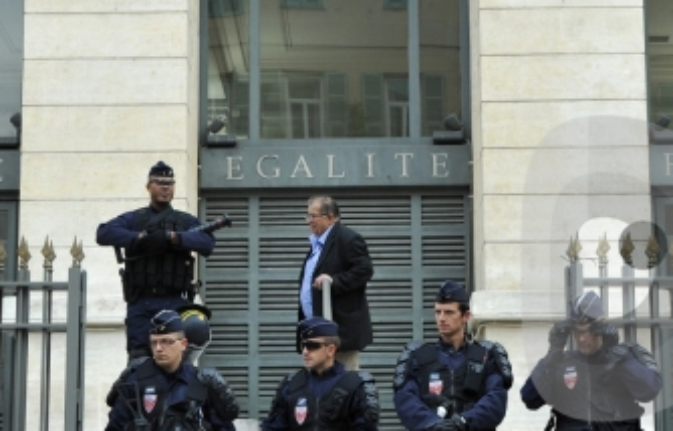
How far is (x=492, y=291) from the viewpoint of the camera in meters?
16.9

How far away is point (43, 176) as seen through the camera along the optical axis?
1703cm

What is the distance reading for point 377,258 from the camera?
703 inches

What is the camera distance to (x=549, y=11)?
17235 mm

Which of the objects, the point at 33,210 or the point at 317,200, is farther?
the point at 33,210

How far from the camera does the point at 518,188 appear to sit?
55.8 ft

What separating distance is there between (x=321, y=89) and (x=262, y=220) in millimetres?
1359

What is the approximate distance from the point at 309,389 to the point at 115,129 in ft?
18.6

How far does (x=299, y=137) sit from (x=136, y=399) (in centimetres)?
648

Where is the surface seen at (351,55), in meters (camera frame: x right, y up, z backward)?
(0.14, 1.51, -18.17)

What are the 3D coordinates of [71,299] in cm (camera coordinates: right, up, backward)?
(-169, -53, -1240)

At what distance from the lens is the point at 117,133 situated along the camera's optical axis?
1710 centimetres

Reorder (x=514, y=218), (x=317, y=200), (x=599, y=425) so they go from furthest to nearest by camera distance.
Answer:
1. (x=514, y=218)
2. (x=317, y=200)
3. (x=599, y=425)

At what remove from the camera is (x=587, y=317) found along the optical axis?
11.8 meters

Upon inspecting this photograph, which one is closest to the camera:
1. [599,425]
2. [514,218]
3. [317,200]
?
[599,425]

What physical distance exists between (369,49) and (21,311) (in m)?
6.74

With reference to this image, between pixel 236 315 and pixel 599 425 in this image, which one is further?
pixel 236 315

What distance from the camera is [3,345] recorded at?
41.3 ft

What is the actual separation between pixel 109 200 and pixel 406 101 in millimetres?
2989

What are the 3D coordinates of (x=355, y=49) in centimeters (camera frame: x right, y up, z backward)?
(18, 156, -1818)

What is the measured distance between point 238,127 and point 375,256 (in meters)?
1.76

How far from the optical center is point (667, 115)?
18.0 metres
